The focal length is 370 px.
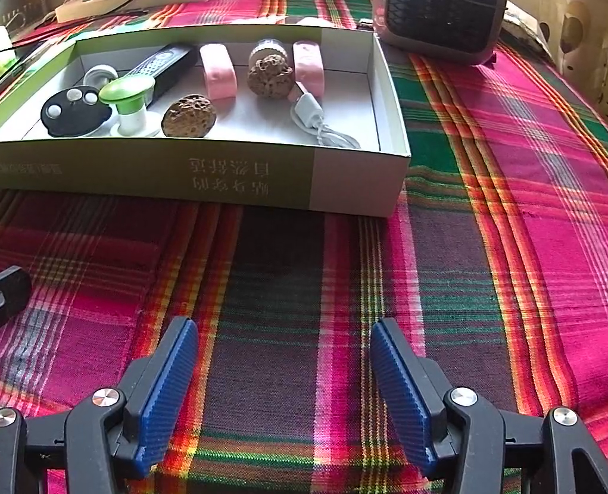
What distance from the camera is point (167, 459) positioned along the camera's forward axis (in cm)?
9.5

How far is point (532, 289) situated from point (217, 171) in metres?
0.15

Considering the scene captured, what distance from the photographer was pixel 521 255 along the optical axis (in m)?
0.15

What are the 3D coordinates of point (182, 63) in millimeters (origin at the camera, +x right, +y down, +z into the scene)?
(-82, -126, 219)

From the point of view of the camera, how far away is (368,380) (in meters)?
0.12

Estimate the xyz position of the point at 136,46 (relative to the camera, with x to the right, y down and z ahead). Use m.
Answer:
(-0.127, -0.153, 0.228)

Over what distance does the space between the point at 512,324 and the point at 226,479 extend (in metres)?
0.12

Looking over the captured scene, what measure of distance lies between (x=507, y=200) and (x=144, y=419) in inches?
7.48

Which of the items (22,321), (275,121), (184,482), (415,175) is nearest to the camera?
(184,482)

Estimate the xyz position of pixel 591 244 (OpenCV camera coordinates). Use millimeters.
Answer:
(162, 1, 160)

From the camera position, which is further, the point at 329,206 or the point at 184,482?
the point at 329,206

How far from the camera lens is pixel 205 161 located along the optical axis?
0.14 metres

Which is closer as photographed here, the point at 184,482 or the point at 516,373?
the point at 184,482

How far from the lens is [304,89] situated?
19.1 cm

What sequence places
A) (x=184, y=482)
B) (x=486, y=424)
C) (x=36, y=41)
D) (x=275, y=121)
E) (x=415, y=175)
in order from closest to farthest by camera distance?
(x=486, y=424) < (x=184, y=482) < (x=415, y=175) < (x=275, y=121) < (x=36, y=41)

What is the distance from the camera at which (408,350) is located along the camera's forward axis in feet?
0.31

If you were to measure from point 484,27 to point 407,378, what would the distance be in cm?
29.3

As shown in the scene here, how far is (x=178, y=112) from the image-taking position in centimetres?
16.8

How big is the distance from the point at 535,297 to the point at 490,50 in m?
0.23

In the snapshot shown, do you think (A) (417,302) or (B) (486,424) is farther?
(A) (417,302)

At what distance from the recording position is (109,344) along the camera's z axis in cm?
11.8

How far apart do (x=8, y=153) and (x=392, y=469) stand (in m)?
0.22

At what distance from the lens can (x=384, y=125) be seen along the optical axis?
18.2 centimetres
